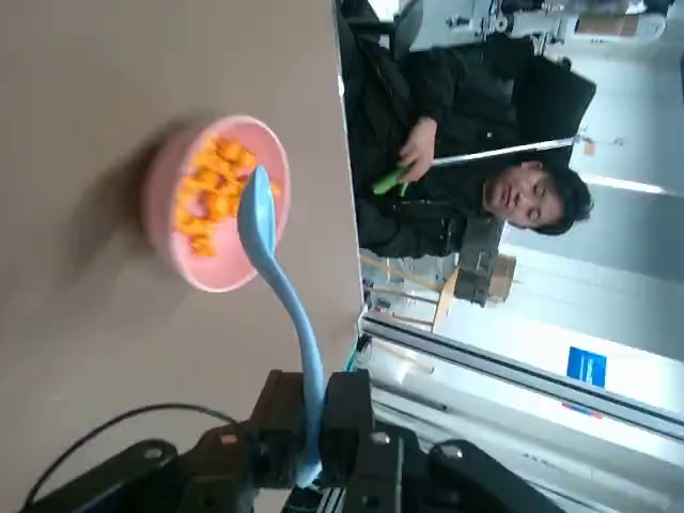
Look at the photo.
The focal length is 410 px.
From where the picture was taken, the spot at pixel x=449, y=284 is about 9 feet away.
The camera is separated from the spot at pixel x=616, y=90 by 21 feet.
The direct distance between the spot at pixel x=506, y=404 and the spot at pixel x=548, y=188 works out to 10 feet.
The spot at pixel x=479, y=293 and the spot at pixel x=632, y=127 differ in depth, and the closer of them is the spot at pixel x=479, y=293.
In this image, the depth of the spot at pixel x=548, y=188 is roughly 4 feet.
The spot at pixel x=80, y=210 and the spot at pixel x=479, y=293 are 10 feet apart.
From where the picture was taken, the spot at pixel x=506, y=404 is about 12 feet away.
